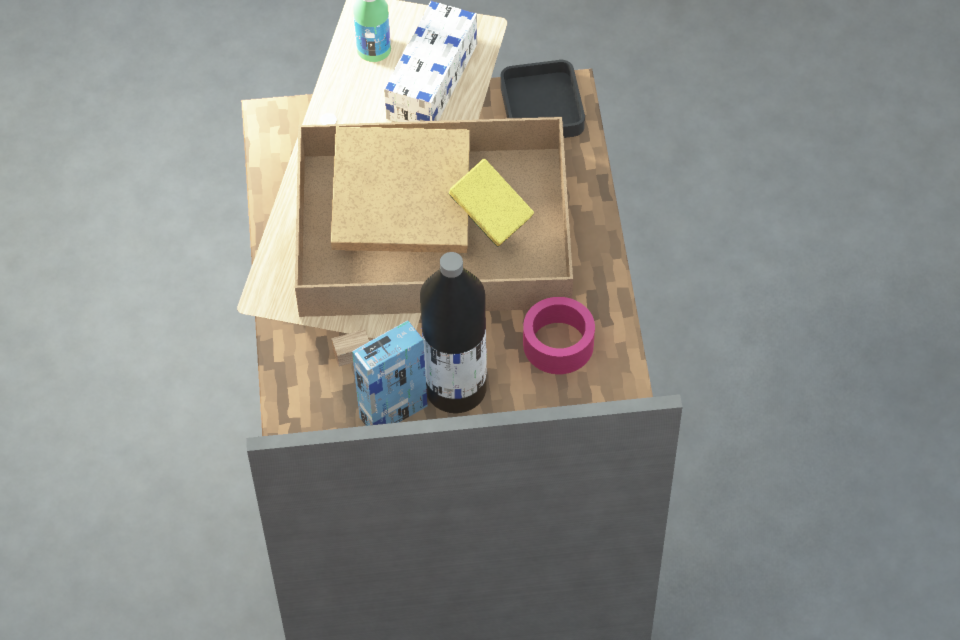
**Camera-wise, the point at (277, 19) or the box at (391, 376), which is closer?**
The closer one is the box at (391, 376).

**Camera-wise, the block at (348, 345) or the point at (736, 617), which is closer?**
The closer one is the block at (348, 345).

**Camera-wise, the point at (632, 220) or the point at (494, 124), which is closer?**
The closer one is the point at (494, 124).

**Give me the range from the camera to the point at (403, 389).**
Close to 2.88 m.

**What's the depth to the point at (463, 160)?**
Its depth is about 3.08 m.

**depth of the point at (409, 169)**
About 3.07 m from the camera.

